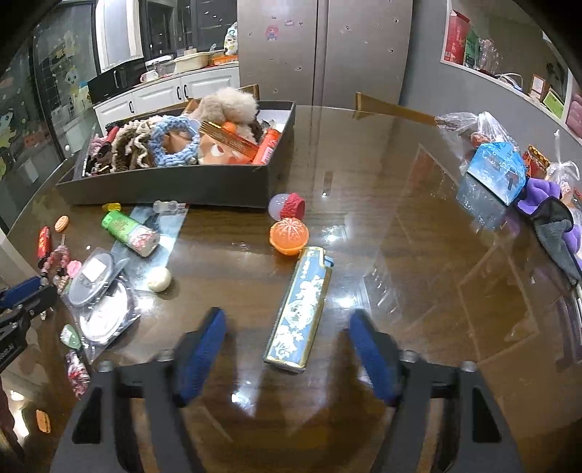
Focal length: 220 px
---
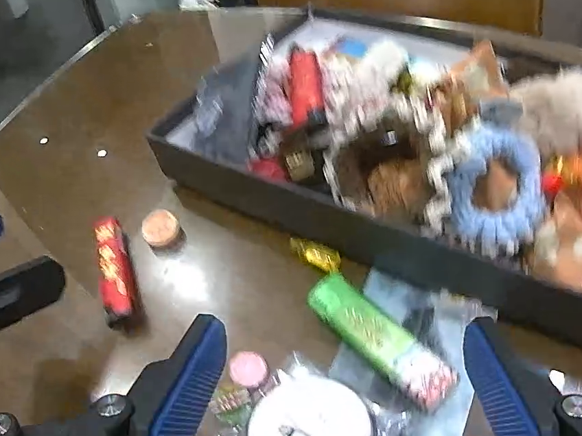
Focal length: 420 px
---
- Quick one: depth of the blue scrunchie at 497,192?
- 7.9 in.
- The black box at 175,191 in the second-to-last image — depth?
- 6.9 in.
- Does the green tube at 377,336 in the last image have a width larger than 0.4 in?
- Yes.
